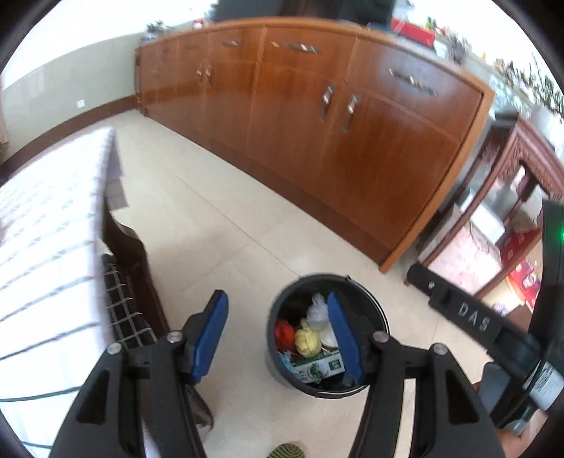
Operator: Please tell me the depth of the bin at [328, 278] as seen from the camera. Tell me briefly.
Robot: 0.422m.
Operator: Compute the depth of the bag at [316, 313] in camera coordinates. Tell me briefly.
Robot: Estimated at 0.426m.
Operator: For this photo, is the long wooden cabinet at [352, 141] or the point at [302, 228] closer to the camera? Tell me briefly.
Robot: The long wooden cabinet at [352, 141], it seems.
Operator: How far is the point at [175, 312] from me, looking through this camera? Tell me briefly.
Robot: Somewhere near 0.545m.
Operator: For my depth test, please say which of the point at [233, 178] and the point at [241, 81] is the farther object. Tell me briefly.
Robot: The point at [233, 178] is more distant.
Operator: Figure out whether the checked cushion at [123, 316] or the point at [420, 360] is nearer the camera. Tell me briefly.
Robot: The point at [420, 360] is nearer.
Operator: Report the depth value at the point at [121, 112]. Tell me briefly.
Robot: I'd say 1.679m.
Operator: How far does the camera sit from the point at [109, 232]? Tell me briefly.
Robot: I'd estimate 0.396m.
